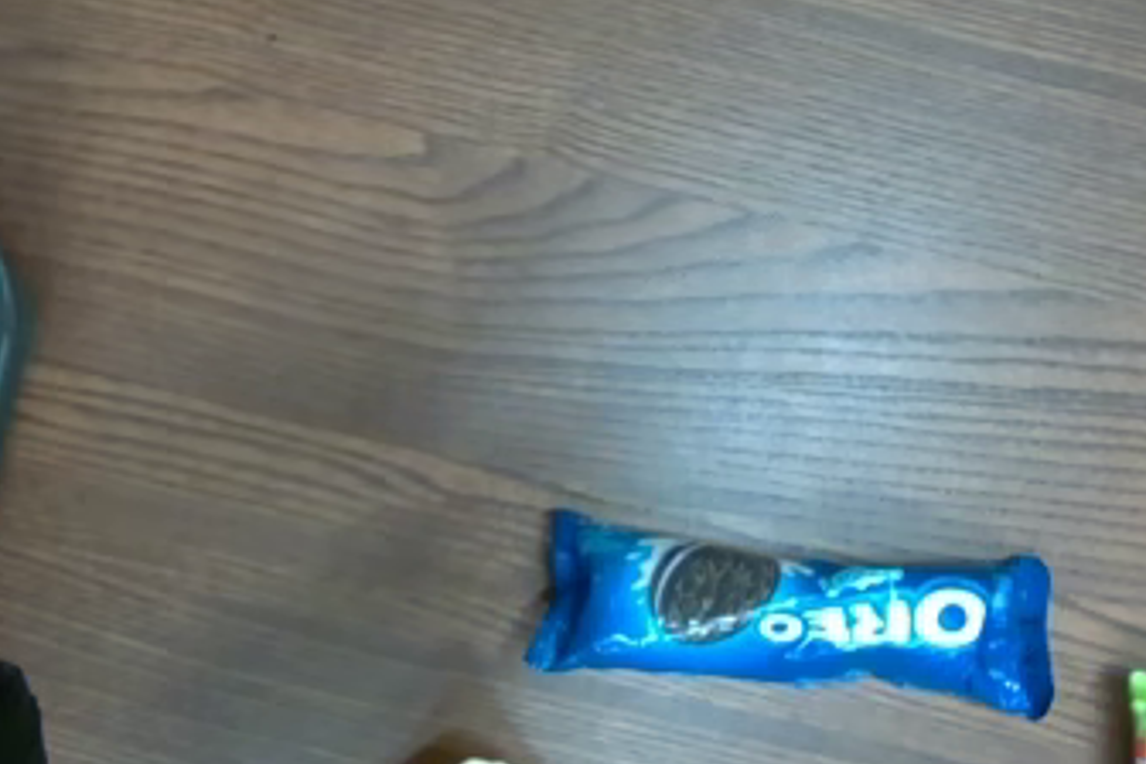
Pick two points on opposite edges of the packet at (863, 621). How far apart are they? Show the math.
Real span ≈ 18.4 cm
Edges: (553, 591), (1046, 639)
Span in the image = √((1046 − 553)² + (639 − 591)²) = 495 px
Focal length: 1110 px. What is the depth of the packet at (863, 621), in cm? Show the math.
Depth = focal length × real span ÷ span in the image = 1110 × 18.4 ÷ 495 = 41.3 cm
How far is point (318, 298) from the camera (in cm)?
43.4
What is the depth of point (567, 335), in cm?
43.8
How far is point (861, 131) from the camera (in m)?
0.450
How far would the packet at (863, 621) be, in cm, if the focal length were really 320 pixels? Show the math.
Depth = focal length × real span ÷ span in the image = 320 × 18.4 ÷ 495 = 11.9 cm
